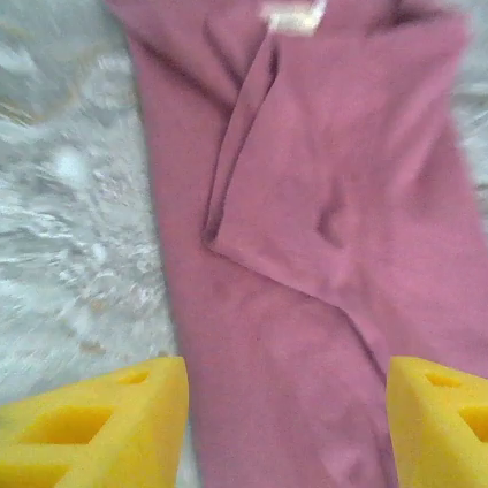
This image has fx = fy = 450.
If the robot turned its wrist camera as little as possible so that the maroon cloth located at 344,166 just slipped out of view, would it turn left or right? left
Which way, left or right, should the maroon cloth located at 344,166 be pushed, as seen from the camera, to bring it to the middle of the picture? left
